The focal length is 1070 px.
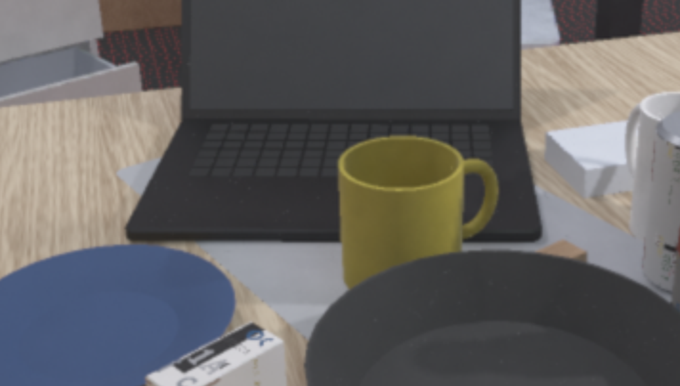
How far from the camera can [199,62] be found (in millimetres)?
1044

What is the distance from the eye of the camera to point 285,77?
1.038m

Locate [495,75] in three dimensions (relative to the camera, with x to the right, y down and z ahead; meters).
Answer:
(0.150, -0.113, 1.021)

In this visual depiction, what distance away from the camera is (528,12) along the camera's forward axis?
7.482 feet

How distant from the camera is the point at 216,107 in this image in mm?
1044

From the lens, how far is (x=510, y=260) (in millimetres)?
735

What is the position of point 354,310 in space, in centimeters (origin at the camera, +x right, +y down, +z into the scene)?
(1.0, 7.6, 69.7)

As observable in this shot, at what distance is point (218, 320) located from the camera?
72.8 centimetres

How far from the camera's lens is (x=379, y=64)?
103.0 centimetres

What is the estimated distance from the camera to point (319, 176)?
0.924 meters

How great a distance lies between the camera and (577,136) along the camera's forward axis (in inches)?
37.06

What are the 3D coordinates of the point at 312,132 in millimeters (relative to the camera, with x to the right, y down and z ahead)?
(-25, -57, 1005)
